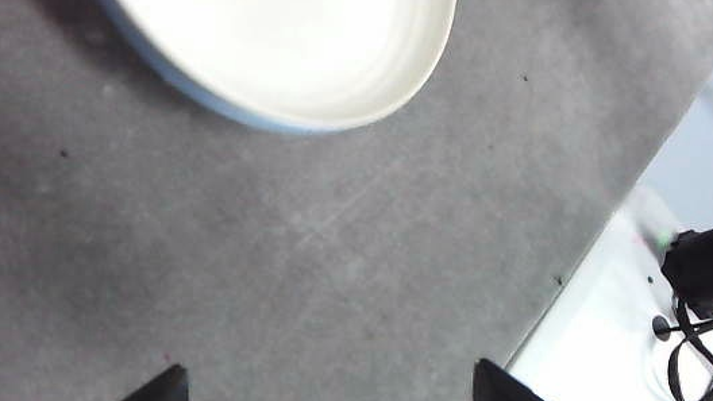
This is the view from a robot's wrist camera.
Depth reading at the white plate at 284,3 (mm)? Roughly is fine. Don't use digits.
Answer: three hundred fifty-four millimetres
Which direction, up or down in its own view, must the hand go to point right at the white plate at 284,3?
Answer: up
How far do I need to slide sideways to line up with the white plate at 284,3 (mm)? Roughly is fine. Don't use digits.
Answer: twenty-nine millimetres to the left
